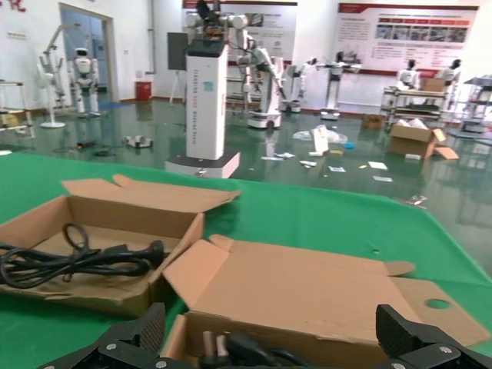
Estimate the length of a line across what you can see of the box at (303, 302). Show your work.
Physical span ≈ 30.4 cm
Endpoints: (183, 298), (459, 308)
Apparent span = √((459 - 183)² + (308 - 298)²) = 276 px
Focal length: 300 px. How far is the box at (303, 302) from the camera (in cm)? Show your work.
Depth = focal length × physical span / apparent span = 300 × 30.4 / 276 = 33.0 cm
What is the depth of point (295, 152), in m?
4.214
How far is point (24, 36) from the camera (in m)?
4.736
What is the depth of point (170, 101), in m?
7.284
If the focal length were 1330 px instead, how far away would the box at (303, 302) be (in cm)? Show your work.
Depth = focal length × physical span / apparent span = 1330 × 30.4 / 276 = 146.5 cm
